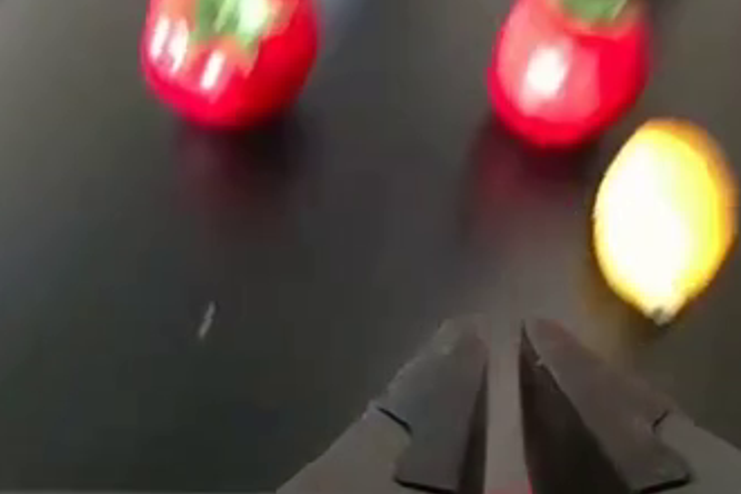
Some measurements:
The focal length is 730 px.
Prompt: Judging by the photo, is the yellow lemon @ (x=665, y=209) left of the gripper fingertips or right of them?
Response: Right

Prompt: If the fingertips moved straight toward the red tomato @ (x=230, y=30) and could travel 40 cm, would they reach it?
Response: Yes

Prompt: Which vertical direction in the frame gets the red tomato @ (x=230, y=30) over to the yellow lemon @ (x=665, y=209)?
Response: Down

